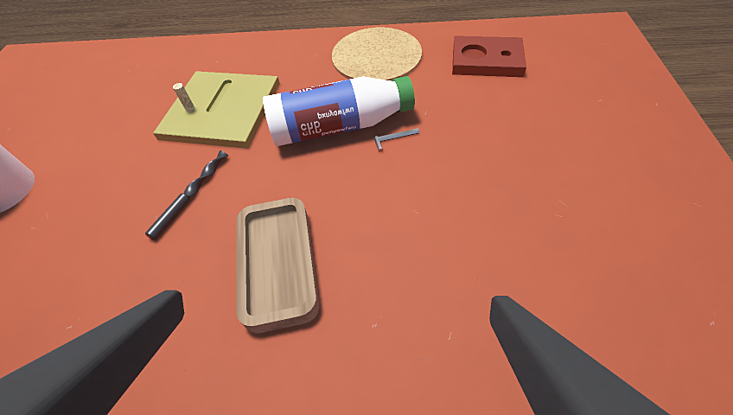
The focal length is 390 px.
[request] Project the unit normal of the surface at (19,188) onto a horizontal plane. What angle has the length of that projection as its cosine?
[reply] 0 deg.
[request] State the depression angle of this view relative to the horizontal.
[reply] 55 deg.
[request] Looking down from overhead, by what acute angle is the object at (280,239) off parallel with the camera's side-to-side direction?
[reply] 79 deg.
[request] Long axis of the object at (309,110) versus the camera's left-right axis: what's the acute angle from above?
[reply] 13 deg.
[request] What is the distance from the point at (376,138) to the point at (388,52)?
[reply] 13.2 cm.
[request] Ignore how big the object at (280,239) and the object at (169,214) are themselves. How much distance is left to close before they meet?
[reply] 5.5 cm.
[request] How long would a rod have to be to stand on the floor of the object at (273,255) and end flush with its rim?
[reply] 0.8 cm.
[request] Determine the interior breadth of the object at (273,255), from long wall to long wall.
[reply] 3.9 cm.
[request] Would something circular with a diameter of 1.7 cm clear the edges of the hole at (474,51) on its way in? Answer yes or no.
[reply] Yes.
